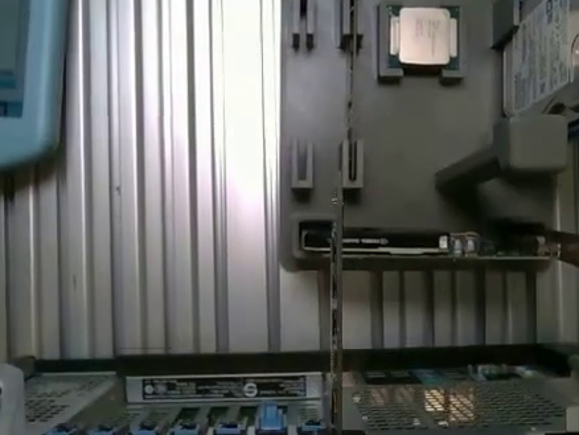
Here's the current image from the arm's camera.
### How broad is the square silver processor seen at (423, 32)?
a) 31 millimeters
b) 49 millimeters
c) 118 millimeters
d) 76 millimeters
b

